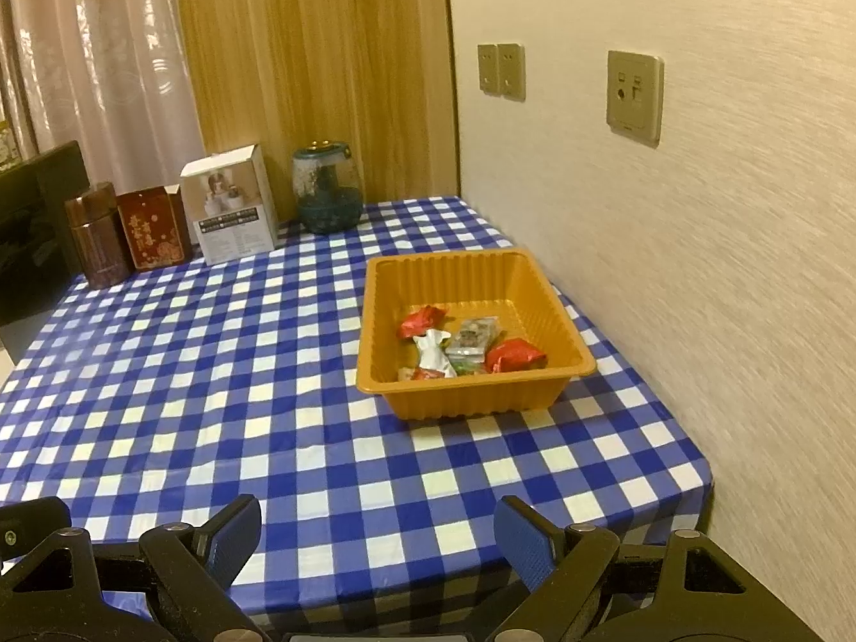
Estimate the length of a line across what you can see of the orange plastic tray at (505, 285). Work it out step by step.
True span ≈ 21.4 cm
Opposite edges: (360, 341), (573, 323)
Span in pixels = √((573 − 360)² + (341 − 323)²) = 214 px
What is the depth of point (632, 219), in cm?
42.9
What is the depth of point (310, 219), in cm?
85.0
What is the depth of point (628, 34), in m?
0.325
